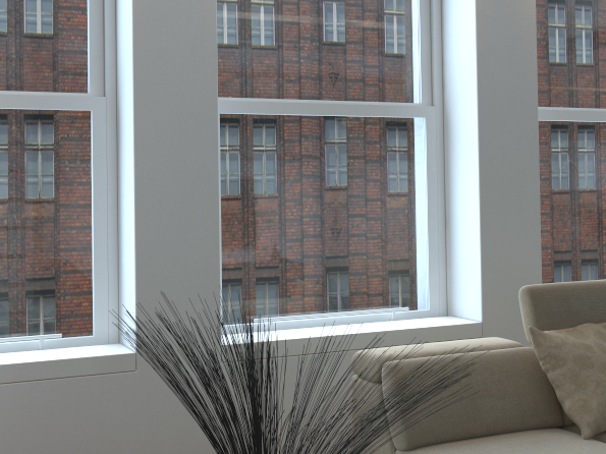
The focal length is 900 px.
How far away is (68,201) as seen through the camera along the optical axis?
423 centimetres

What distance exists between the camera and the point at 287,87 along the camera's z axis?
4.71 metres

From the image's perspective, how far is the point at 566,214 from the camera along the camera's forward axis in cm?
543

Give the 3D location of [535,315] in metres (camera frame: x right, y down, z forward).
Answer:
(1.02, 0.38, 4.01)

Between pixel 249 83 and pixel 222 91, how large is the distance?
0.49 feet

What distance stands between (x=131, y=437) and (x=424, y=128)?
2.27 m

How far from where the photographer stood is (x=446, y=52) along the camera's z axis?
500 centimetres

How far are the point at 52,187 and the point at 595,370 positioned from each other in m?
2.53

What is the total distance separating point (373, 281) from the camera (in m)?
4.91

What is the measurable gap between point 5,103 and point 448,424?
240 cm

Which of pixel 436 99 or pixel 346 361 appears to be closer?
pixel 346 361

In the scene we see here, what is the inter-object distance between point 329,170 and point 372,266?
1.88 feet

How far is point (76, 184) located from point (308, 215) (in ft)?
3.95

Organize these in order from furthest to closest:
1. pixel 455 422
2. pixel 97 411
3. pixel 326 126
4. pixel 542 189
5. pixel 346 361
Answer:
pixel 542 189, pixel 326 126, pixel 346 361, pixel 97 411, pixel 455 422

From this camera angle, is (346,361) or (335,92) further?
(335,92)

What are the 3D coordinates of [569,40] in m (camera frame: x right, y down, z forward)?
(1.63, -1.14, 5.46)

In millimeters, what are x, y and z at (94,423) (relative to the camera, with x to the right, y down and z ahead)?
(-905, 851, 3978)

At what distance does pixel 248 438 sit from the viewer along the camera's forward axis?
310cm

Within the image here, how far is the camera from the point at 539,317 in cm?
400

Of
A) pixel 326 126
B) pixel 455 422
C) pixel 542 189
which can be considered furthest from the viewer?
pixel 542 189

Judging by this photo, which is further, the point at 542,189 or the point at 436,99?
the point at 542,189

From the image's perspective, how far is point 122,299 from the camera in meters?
4.26

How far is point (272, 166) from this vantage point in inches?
183
